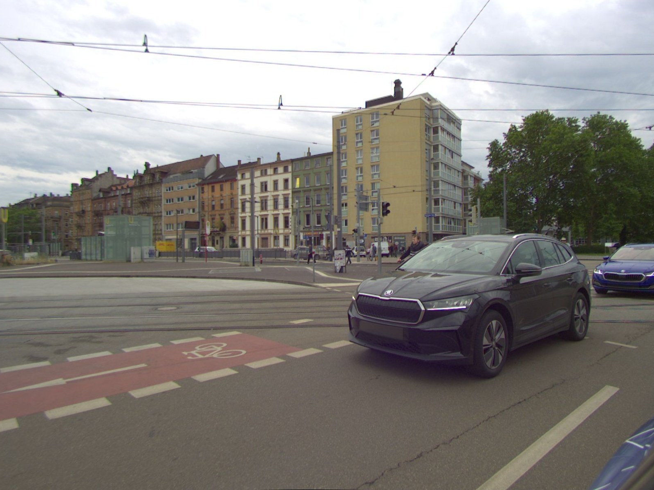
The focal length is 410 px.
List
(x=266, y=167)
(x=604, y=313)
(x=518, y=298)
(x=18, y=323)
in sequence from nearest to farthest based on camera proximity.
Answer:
(x=518, y=298) < (x=18, y=323) < (x=604, y=313) < (x=266, y=167)

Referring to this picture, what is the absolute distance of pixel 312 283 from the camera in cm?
1482

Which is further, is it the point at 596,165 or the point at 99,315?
the point at 596,165

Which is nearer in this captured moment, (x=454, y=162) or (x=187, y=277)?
(x=187, y=277)

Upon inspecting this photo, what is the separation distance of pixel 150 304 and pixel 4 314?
303cm

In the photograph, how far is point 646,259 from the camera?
11513 millimetres

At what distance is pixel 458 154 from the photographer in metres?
72.5

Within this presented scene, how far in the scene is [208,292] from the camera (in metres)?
12.8

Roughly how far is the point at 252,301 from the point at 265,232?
67250 mm

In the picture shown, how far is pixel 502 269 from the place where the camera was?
5.05 metres

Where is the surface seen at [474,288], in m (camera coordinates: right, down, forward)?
(1.57, 0.44, 4.40)

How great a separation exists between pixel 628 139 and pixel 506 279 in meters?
69.8

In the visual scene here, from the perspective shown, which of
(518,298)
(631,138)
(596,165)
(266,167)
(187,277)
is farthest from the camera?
(266,167)

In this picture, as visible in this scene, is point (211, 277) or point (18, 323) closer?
point (18, 323)

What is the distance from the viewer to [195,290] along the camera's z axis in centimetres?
1331

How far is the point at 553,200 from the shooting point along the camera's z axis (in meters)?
68.5

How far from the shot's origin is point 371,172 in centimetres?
6474

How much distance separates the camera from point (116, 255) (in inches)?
1437

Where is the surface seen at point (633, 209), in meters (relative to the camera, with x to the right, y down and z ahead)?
(40.68, -4.52, 55.51)

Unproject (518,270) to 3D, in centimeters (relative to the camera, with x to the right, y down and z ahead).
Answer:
(241, 31, 522)

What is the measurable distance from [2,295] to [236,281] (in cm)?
769

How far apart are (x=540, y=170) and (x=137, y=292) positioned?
57.2 metres

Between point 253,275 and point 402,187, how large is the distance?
45845 mm
